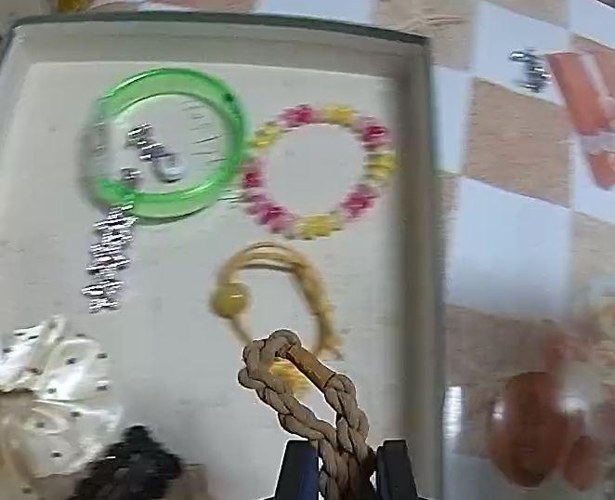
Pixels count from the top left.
Which of these two is further from the camera: the spot at x=518, y=81, the cream scrunchie @ x=8, y=420?
=> the spot at x=518, y=81
Give the depth of the white tray @ x=194, y=34 relative to the camera. I need it in centimeters.
=> 26.8 cm
Please give distance of the cream scrunchie @ x=8, y=420 from the white tray @ x=194, y=34. I need it in centimeters.
=> 19.6 cm
